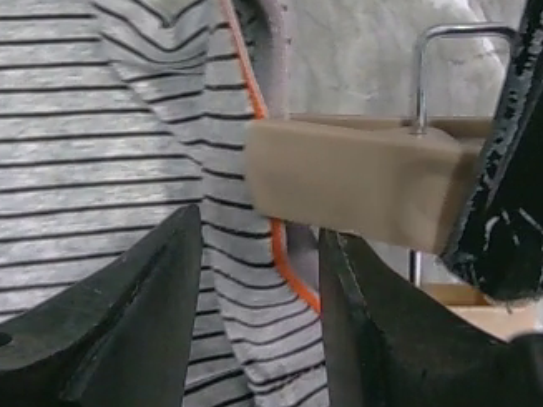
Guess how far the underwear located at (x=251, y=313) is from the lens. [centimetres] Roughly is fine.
17 centimetres
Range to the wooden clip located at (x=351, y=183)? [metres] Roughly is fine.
0.12 metres
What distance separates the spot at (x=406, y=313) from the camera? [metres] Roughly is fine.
0.09 metres
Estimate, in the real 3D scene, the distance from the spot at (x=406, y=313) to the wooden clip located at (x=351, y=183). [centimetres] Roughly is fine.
4 centimetres
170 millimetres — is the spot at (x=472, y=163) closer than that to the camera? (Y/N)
Y
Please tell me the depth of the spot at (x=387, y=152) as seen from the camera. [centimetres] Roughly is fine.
12 centimetres
